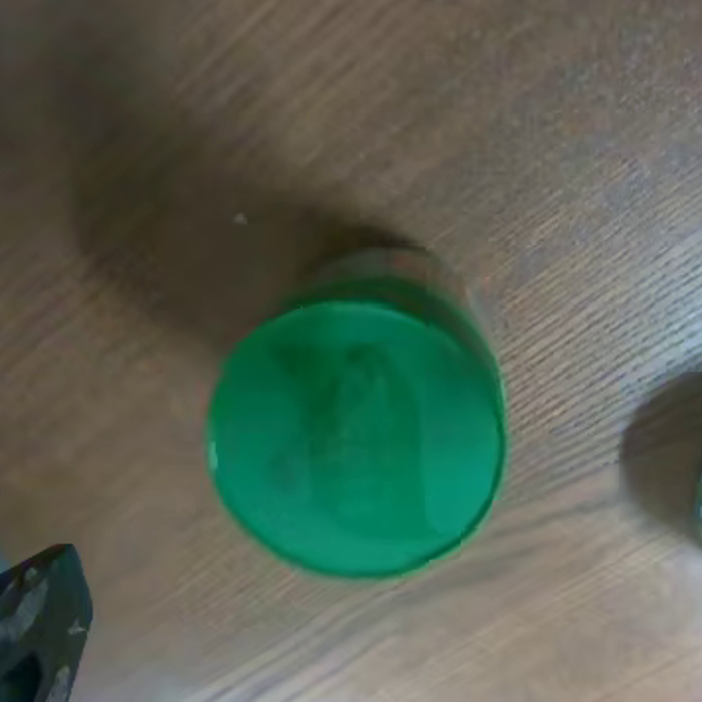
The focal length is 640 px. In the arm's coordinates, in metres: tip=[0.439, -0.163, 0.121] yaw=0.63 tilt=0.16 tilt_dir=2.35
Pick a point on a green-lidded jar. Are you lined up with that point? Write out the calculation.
Green-lidded jar: pixel (356, 408)
Spot straight below the gripper: (429, 452)
Gap right in the image ≈ -0.015 m
Gap up in the image ≈ 0.010 m
Image right, in the arm's axes = (cos(yaw), sin(yaw)) = (cos(0.63), sin(0.63)) = (0.808, 0.589)
Image up, in the arm's axes = (-sin(yaw), cos(yaw)) = (-0.589, 0.808)
Move = gap right × image right + gap up × image up = -0.015 × (0.808, 0.589) + 0.010 × (-0.589, 0.808) = (-0.018, -0.001) m
Target = tip + move = (0.439, -0.163) + (-0.018, -0.001) = (0.421, -0.164) m
Length of the move = √((-0.018)² + (-0.001)²) = 0.018 m
Lined up (within 0.02 m)? 0.018 < 0.02, so yes
